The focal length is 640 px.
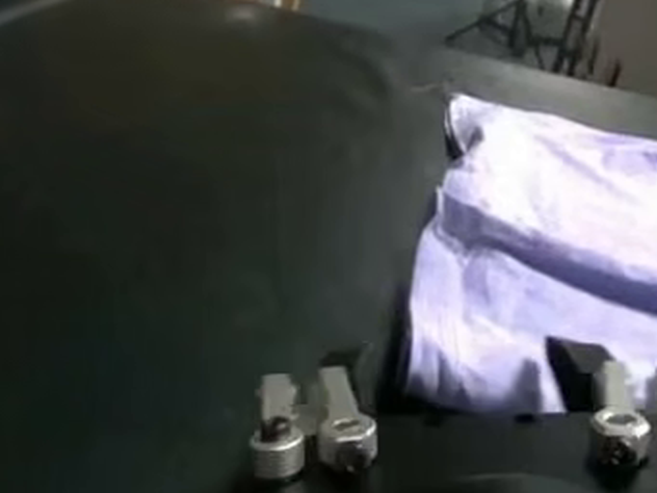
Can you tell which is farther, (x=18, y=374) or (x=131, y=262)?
(x=131, y=262)

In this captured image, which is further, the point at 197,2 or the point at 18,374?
the point at 197,2

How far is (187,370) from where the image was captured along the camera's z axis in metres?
0.24

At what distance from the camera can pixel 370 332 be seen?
0.26 metres

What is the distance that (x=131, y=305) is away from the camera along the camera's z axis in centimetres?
26.0

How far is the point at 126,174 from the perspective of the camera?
33.4 cm

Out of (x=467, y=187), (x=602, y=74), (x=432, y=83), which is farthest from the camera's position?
(x=602, y=74)

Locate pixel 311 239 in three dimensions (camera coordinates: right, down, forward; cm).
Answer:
(-0.7, -0.4, 30.6)

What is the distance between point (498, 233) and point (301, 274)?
3.80 inches

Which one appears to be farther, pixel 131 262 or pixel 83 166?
pixel 83 166

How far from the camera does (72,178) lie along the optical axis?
0.33 meters

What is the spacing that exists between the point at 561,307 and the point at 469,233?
0.191ft

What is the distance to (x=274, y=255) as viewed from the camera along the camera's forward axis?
0.29 metres

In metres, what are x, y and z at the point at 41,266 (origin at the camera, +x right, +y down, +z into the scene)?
(-0.110, 0.007, 0.272)

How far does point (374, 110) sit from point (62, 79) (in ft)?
0.63

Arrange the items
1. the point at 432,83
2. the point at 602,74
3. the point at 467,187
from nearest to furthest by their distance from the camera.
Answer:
the point at 467,187
the point at 432,83
the point at 602,74

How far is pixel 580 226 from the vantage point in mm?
330

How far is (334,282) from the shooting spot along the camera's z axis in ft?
0.93

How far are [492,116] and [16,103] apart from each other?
0.931ft

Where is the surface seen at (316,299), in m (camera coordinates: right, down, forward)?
(-0.003, 0.022, 0.272)

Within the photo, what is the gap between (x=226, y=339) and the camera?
250 mm

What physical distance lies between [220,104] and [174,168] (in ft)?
0.28

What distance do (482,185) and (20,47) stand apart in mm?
312
